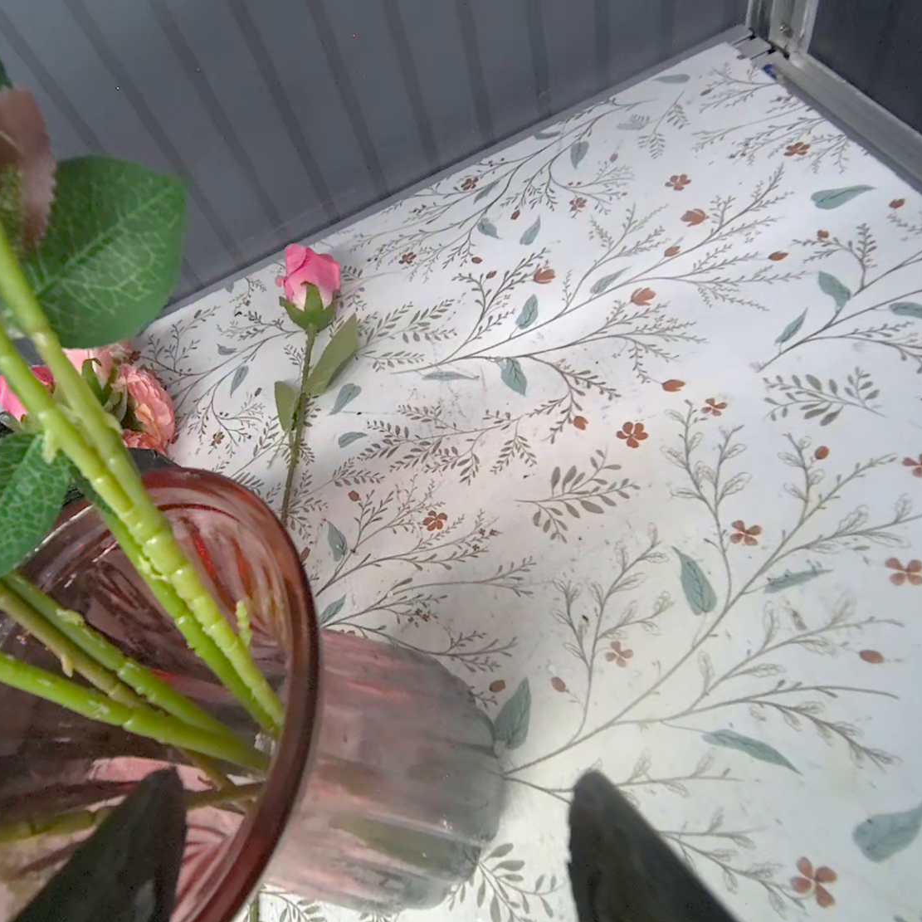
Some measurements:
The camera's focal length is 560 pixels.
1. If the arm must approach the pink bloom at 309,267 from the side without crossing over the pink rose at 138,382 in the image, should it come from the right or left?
right
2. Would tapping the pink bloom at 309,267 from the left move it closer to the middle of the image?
yes
